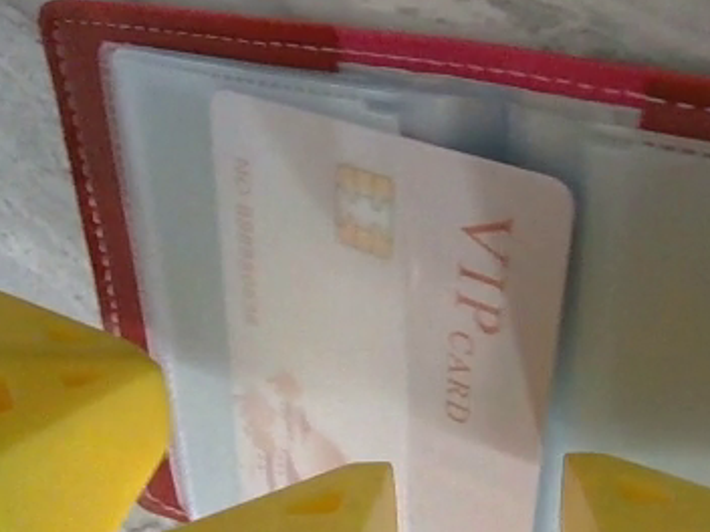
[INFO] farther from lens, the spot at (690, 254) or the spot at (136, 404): the spot at (136, 404)
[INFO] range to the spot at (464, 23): 9.3 cm
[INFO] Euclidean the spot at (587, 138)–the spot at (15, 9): 11.5 cm
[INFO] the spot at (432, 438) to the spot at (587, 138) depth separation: 2.7 cm
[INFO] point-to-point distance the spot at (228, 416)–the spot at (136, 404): 2.7 cm
